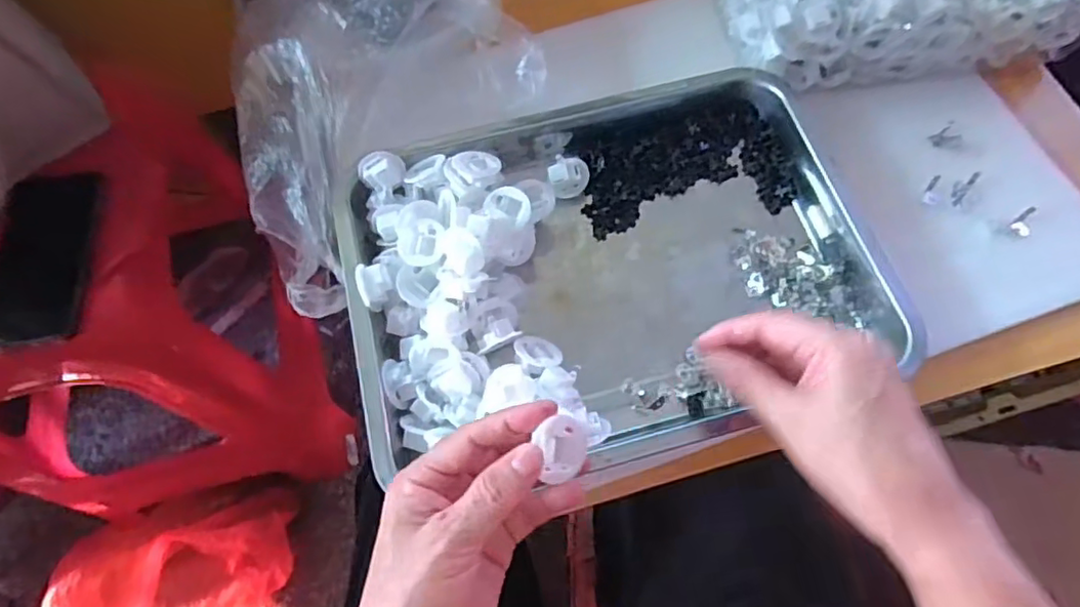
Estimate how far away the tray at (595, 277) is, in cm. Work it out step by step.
Edge pixels: (367, 439), (914, 308)
True size ~ 41.8 cm
Apparent size = sqrt((914 - 367)**2 + (439 - 308)**2) = 562 px
Focal length ~ 610 px
Depth = focal length * true size / apparent size = 610 * 41.8 / 562 = 45.4 cm
